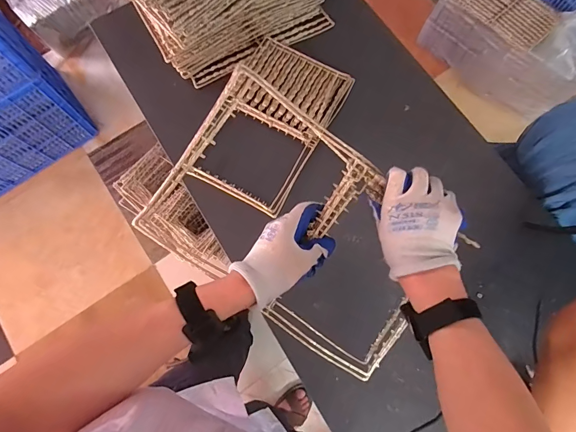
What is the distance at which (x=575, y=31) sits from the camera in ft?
3.999

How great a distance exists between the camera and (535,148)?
75.4 cm

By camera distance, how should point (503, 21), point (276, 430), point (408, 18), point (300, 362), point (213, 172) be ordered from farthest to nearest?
point (408, 18) → point (503, 21) → point (213, 172) → point (300, 362) → point (276, 430)

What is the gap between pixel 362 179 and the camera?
43.3 centimetres

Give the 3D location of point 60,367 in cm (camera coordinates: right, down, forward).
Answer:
(-19.1, 12.7, 29.2)

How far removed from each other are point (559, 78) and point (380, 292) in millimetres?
1202

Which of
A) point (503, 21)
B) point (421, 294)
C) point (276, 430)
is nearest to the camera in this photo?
point (421, 294)

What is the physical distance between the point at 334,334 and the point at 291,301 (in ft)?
0.339

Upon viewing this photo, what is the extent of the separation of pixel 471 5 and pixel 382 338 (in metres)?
1.395

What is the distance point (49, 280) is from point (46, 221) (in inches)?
9.61

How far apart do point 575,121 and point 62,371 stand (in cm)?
90.0

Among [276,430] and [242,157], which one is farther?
[242,157]

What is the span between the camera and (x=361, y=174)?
428 millimetres

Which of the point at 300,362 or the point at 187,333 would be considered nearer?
the point at 187,333

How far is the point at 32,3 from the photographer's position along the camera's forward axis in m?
1.496

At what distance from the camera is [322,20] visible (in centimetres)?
81.9

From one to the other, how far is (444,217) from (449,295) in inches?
3.30

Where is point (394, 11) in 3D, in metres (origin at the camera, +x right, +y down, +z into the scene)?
(0.485, -0.929, 1.577)

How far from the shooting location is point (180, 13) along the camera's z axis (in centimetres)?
61.7

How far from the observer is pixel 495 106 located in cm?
145.1

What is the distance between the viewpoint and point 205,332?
0.356m

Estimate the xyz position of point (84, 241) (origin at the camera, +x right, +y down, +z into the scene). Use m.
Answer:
(-0.828, 0.103, 1.410)

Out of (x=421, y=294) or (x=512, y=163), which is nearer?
(x=421, y=294)
